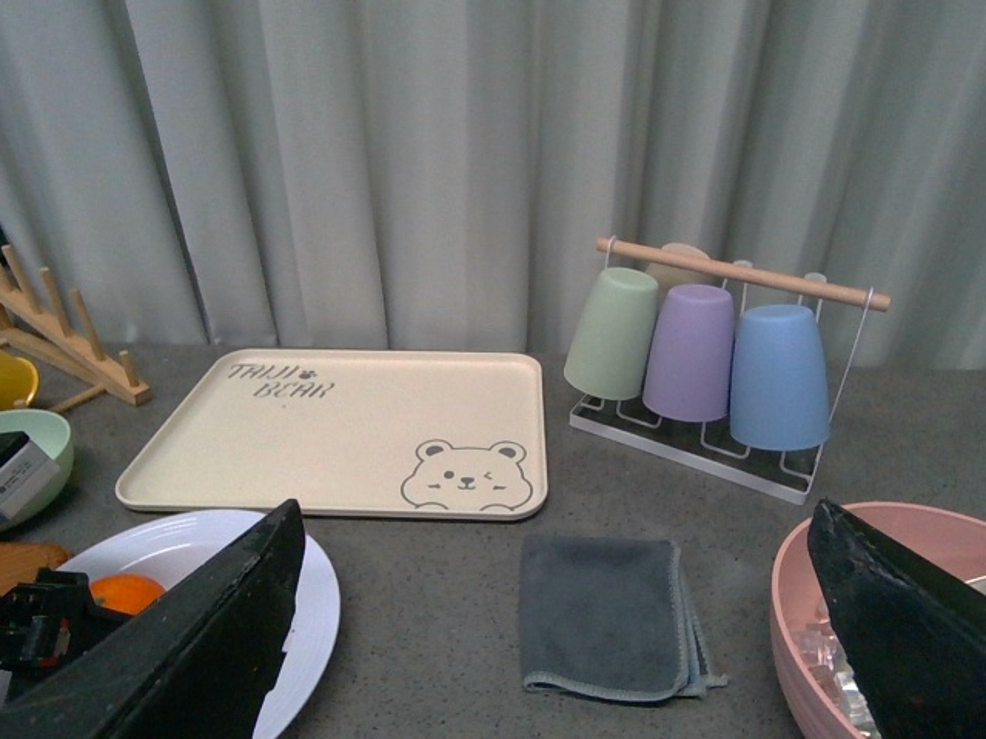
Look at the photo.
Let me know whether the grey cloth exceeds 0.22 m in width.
Nope.

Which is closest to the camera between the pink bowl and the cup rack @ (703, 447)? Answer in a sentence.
Pretty sure it's the pink bowl.

